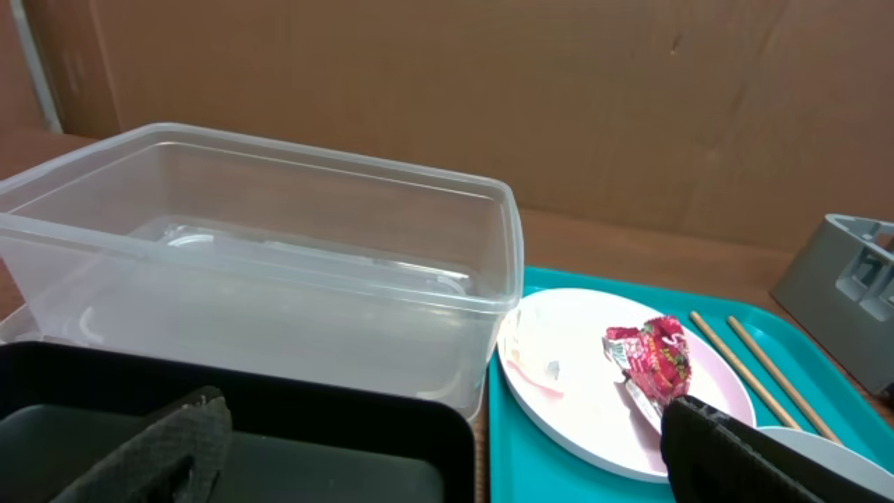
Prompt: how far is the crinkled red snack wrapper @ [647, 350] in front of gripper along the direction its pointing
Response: Still 204 millimeters.

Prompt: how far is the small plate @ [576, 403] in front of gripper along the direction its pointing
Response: Still 170 millimeters.

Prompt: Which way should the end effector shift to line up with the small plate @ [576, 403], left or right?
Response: Should be right.

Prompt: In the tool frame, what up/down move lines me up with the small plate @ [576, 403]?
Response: In gripper coordinates, the vertical correction needed to align with the small plate @ [576, 403] is 163 millimeters down.

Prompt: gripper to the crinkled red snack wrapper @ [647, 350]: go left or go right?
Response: Right, no doubt.

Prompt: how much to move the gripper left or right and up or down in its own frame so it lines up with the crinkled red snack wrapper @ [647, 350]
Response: Move the gripper 150 millimeters to the right and 144 millimeters down.

